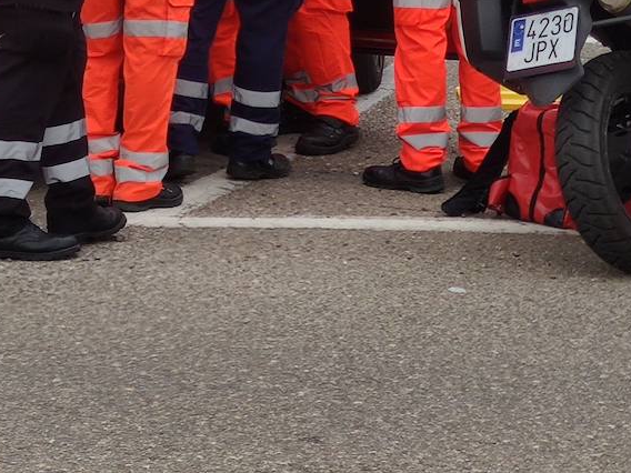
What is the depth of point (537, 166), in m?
6.44
